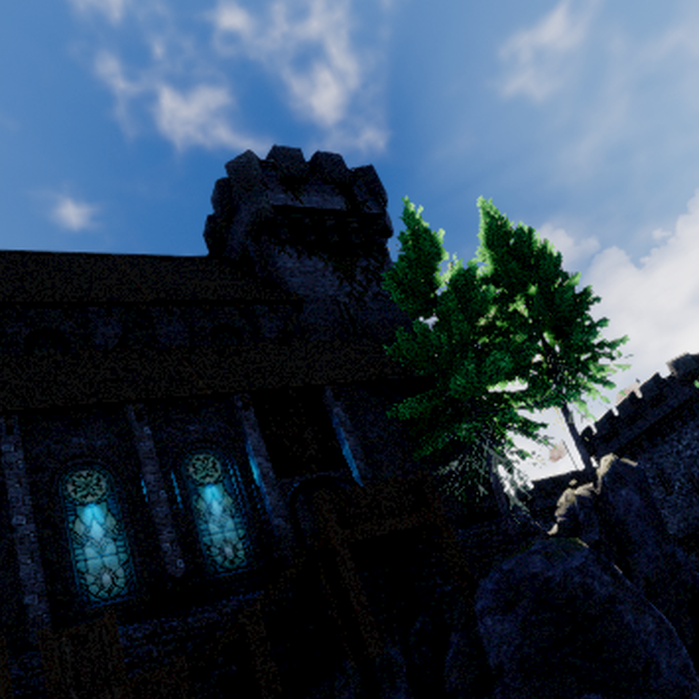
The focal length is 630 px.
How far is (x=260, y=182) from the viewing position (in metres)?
30.1

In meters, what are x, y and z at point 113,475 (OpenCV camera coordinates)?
(-6.13, 3.43, 16.98)

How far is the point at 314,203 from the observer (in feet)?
101

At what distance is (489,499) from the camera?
68.1ft

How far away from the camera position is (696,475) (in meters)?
40.7

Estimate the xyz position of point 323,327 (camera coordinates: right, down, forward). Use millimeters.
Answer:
(-947, -722, 27162)

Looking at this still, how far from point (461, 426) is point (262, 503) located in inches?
237

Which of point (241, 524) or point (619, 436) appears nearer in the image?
point (241, 524)

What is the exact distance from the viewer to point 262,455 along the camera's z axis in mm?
18337

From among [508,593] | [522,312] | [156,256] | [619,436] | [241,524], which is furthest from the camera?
[619,436]

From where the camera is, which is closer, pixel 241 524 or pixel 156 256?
pixel 241 524

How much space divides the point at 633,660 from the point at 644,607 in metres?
1.33

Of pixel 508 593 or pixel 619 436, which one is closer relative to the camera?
pixel 508 593

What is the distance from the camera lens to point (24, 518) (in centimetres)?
1515

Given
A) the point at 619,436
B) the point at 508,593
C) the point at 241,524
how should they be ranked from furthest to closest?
the point at 619,436 > the point at 241,524 > the point at 508,593

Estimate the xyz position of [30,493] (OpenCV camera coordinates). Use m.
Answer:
(-7.74, 3.65, 16.00)

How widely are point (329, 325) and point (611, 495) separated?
13526 mm

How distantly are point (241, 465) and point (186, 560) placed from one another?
3220 mm

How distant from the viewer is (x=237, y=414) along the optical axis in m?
19.2

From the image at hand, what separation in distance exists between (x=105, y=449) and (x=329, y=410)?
6.71m

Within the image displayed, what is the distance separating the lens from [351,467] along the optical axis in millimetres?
19439

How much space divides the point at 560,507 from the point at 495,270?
9348 millimetres

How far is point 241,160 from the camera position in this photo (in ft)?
100
